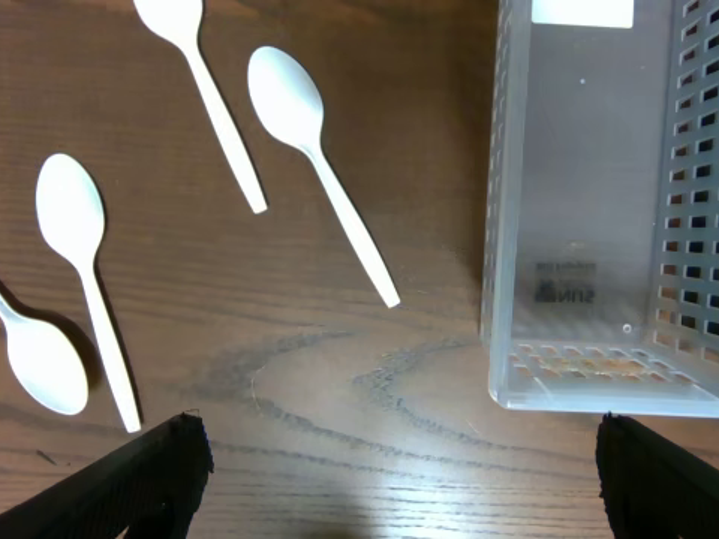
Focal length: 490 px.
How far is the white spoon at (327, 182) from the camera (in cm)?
28.6
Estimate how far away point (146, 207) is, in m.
0.284
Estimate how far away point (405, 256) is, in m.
0.291
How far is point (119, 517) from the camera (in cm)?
6.9
